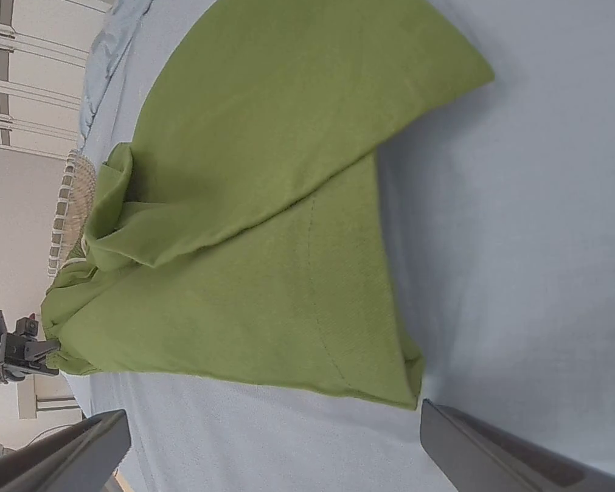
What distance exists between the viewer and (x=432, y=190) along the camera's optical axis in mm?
100

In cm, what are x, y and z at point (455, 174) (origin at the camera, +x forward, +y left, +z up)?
(9.5, -4.7, 2.3)

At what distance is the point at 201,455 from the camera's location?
0.569 feet

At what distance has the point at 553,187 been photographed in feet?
0.24

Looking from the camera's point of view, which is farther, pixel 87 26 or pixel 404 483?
pixel 87 26

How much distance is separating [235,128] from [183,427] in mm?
204

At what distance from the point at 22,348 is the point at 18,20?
4.879 ft

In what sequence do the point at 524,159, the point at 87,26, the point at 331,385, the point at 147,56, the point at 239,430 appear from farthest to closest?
the point at 87,26, the point at 147,56, the point at 239,430, the point at 331,385, the point at 524,159

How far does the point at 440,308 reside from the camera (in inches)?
3.66

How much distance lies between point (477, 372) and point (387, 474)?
4.8cm

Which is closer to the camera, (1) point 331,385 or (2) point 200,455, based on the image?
(1) point 331,385

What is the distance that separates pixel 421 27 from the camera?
0.309 feet

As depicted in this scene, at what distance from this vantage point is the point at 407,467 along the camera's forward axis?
89mm

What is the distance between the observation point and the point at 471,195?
0.09 meters

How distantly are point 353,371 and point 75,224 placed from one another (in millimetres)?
574

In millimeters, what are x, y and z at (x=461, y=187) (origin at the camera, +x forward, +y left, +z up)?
(93, -48, 18)

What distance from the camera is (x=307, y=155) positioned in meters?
0.12

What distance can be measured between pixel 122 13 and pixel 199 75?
2.475 ft

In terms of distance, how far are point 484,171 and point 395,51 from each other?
2.05 inches

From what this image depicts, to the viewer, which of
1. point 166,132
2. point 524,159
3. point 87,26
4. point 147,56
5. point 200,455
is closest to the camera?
point 524,159

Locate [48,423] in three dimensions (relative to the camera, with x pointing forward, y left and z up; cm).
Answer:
(226.7, 259.6, -181.6)

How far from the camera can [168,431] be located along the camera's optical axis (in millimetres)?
210

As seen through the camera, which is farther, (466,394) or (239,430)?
(239,430)
